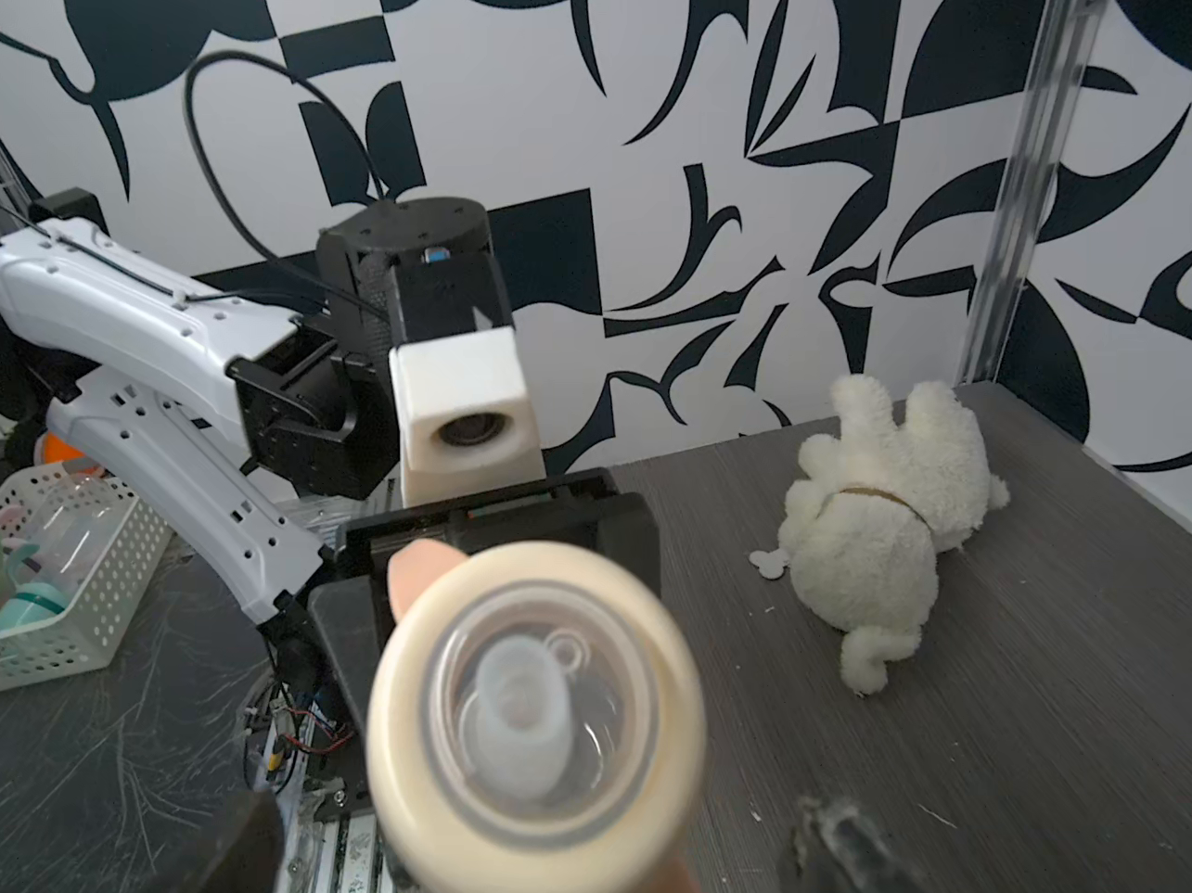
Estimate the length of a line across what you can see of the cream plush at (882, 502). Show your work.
Actual span ~ 23.1 cm
Opposite edges: (815, 613), (951, 391)
Span in pixels = sqrt((951 - 815)**2 + (613 - 391)**2) = 260 px
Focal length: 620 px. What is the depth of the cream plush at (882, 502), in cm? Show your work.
Distance = focal length * actual span / span in pixels = 620 * 23.1 / 260 = 55.1 cm
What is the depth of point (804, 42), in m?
0.599
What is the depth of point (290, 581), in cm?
45.9
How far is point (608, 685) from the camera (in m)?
0.101
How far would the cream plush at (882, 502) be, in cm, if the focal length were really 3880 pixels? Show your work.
Distance = focal length * actual span / span in pixels = 3880 * 23.1 / 260 = 344.7 cm
